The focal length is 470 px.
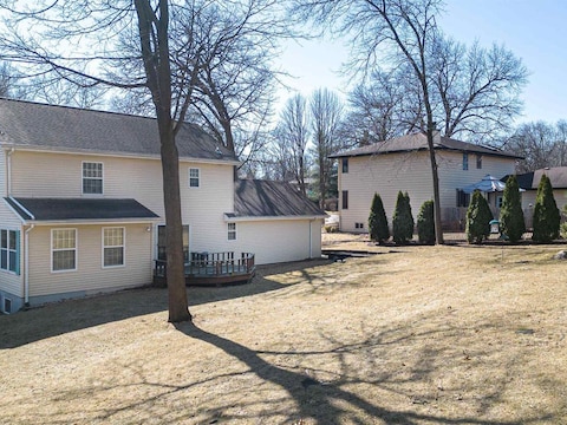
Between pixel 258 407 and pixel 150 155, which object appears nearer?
pixel 258 407

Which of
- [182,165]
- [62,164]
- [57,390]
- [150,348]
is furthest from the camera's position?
[182,165]

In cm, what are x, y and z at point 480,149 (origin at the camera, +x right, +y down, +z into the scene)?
(1355, -435, 3177)

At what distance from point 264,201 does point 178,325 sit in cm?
1209

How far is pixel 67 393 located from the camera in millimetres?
7126

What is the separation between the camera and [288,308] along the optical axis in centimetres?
1164

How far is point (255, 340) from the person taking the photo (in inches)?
344

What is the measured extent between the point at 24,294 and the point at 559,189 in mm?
28852

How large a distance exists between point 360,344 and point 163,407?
308cm

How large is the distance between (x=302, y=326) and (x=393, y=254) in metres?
12.2

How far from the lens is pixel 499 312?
7907 millimetres

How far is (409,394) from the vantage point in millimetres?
5167

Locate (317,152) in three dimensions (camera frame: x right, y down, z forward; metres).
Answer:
(3.89, -6.83, 53.93)

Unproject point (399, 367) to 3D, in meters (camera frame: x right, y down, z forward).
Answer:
(1.51, 2.01, 6.02)

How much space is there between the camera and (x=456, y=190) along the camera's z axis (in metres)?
30.0

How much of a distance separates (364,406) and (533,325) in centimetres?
347

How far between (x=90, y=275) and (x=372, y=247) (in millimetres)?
14091

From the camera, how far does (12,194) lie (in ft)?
49.6

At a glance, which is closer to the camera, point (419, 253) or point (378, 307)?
point (378, 307)

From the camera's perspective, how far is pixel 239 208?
21.0 metres

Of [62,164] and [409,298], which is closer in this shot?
[409,298]

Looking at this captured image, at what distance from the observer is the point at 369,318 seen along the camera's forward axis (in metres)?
9.10

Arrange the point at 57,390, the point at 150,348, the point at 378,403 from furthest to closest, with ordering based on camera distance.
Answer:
the point at 150,348
the point at 57,390
the point at 378,403
